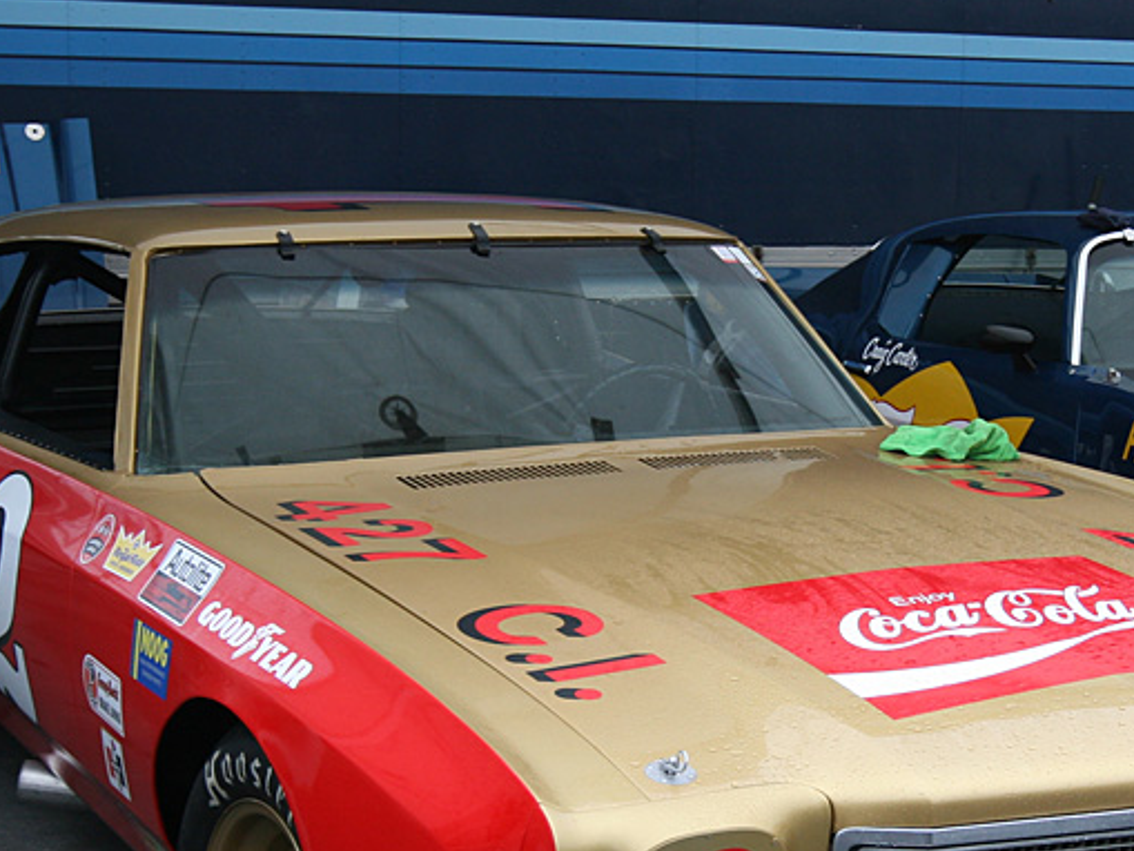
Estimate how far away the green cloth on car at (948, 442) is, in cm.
375.4
